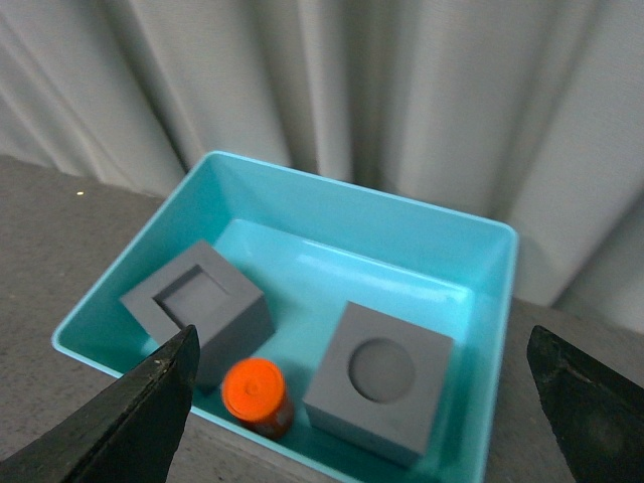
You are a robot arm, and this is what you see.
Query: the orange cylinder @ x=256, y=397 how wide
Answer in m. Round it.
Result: 0.04m
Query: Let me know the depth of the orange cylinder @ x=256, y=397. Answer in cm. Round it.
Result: 29cm
